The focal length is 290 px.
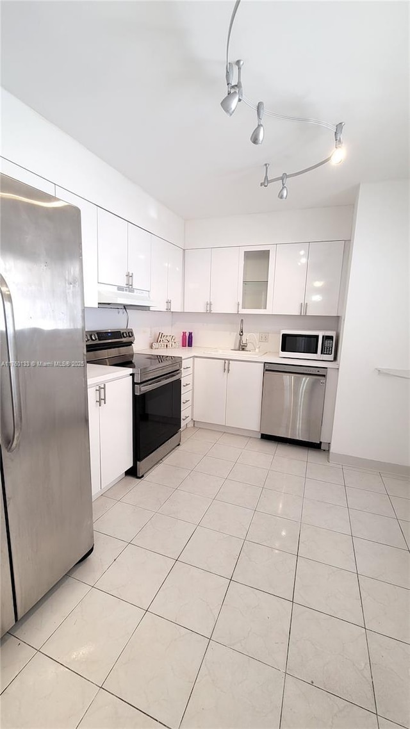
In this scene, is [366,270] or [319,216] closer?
[366,270]

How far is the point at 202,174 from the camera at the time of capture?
246 centimetres

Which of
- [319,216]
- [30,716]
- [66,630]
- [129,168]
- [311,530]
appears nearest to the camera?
[30,716]

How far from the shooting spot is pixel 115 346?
9.32 ft

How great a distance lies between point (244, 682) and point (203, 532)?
2.63 ft

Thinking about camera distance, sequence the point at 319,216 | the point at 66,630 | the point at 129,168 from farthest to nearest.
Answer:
the point at 319,216, the point at 129,168, the point at 66,630

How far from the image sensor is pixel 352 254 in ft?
8.68

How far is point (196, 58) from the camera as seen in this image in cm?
135

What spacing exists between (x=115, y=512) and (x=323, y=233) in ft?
10.7

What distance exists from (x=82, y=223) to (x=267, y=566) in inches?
102

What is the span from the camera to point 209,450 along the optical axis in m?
3.10

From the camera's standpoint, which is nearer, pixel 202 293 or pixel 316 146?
pixel 316 146

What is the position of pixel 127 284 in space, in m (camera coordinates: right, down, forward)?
(-0.72, -0.75, 2.72)

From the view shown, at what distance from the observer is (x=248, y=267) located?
3.53 meters

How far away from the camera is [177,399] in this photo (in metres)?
3.09

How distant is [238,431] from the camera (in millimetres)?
3531

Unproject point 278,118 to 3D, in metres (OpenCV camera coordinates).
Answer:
(0.42, -1.42, 1.70)

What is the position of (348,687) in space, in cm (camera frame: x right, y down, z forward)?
(55, 124, 112)

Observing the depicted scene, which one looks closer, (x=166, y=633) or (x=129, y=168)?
(x=166, y=633)

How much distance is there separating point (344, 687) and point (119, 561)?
1.16 m

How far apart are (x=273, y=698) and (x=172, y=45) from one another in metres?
2.68

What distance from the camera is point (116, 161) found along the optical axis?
2.29m

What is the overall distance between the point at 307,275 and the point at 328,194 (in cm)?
78
